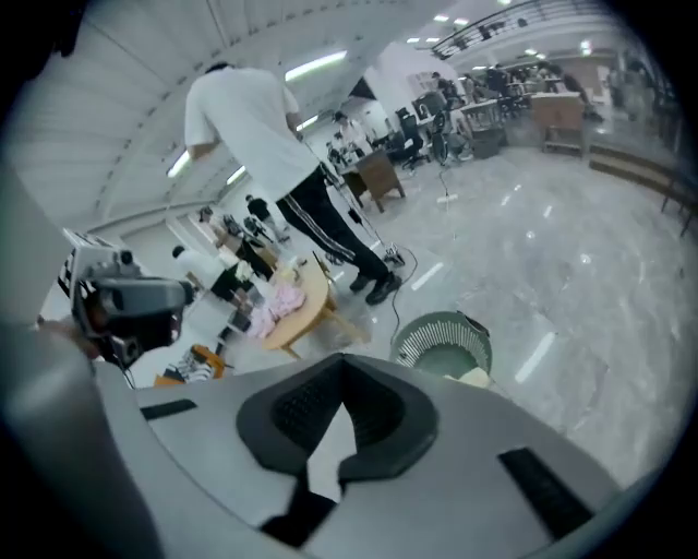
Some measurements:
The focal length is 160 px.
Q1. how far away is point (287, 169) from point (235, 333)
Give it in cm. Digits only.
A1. 273.0

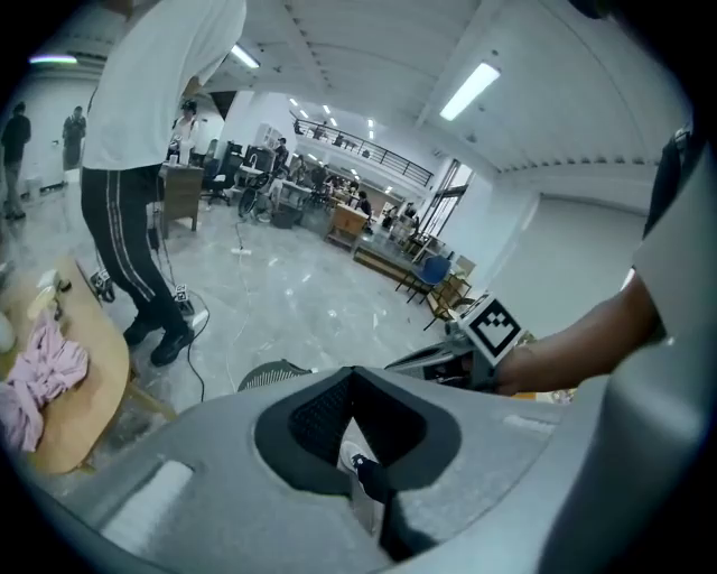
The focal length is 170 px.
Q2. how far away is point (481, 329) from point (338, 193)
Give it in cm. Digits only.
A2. 454.6

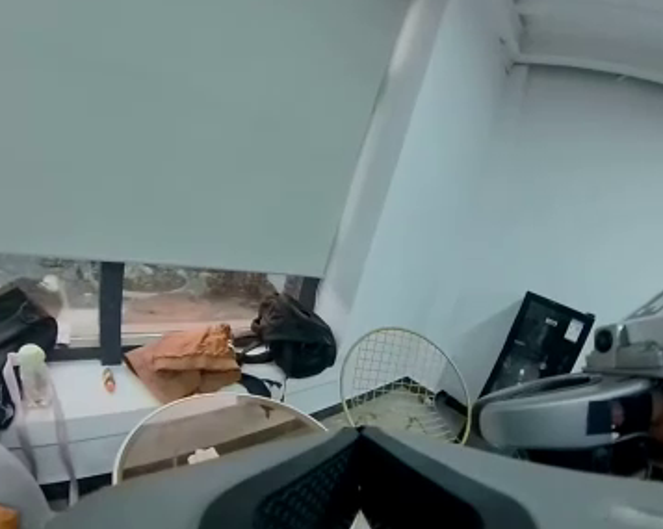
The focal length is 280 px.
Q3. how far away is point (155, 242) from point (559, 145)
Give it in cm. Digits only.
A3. 237.9

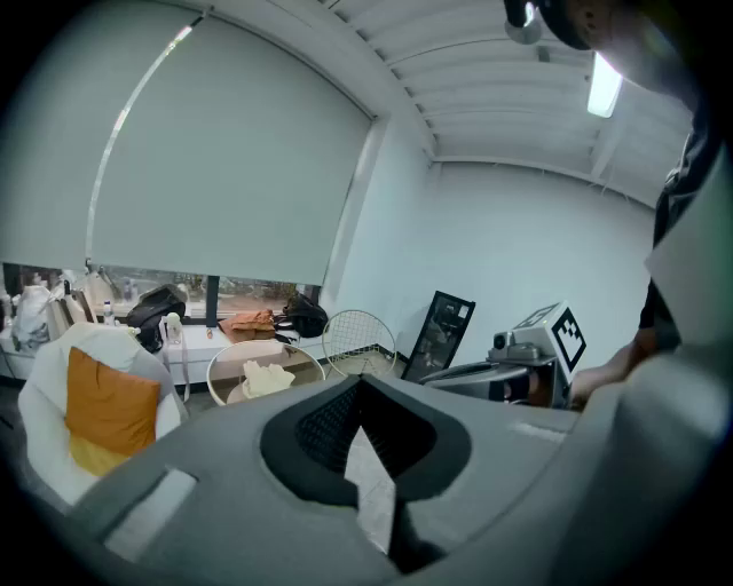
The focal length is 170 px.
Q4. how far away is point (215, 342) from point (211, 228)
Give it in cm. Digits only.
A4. 72.4

